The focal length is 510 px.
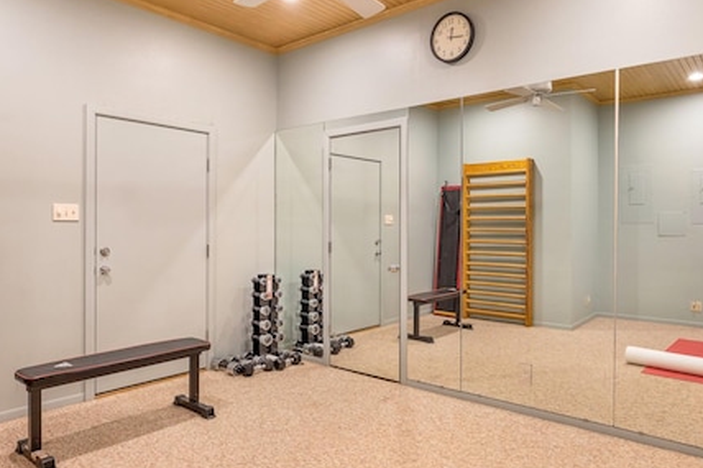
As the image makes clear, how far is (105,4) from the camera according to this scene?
402 centimetres

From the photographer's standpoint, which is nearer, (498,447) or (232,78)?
(498,447)

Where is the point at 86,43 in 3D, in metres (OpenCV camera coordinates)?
(-2.01, -1.45, 3.92)

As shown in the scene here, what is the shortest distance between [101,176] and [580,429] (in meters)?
3.88

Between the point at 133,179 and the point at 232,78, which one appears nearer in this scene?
the point at 133,179

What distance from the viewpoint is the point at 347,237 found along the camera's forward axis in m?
4.87

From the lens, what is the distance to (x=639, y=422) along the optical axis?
3.10 meters

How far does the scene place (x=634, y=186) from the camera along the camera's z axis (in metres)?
3.12

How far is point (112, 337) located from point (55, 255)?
77 centimetres

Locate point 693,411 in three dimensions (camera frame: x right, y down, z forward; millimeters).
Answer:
(1988, 1028, 2922)

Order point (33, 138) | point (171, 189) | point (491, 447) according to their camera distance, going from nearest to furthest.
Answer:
point (491, 447) → point (33, 138) → point (171, 189)

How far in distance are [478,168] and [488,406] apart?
1.76 meters

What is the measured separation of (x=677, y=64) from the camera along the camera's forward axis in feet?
9.76

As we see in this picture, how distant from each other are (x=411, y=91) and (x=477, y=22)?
2.44ft

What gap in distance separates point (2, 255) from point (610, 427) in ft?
13.5

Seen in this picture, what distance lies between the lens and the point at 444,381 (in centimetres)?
401

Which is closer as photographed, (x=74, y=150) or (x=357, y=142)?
(x=74, y=150)

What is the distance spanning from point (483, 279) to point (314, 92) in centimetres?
250

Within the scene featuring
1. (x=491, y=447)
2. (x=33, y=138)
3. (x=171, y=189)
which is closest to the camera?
(x=491, y=447)

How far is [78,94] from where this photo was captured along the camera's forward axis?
386 centimetres

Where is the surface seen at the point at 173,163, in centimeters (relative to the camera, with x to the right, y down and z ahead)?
(-153, -61, 444)

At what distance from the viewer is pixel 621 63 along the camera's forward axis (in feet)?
10.4

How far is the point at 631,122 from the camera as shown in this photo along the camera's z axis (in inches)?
122
